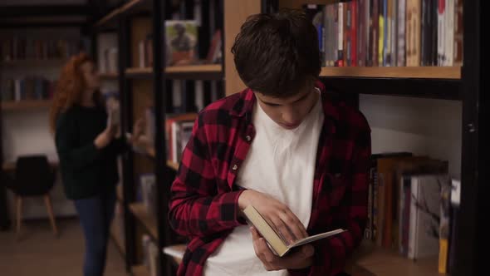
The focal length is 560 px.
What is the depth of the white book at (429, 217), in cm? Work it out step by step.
Edges: (428, 174), (424, 258)
Actual size ~ 21.7 cm
Size in pixels = sqrt((428 - 424)**2 + (258 - 174)**2) = 84 px
Distance = focal length * actual size / size in pixels = 560 * 21.7 / 84 = 144.7 cm
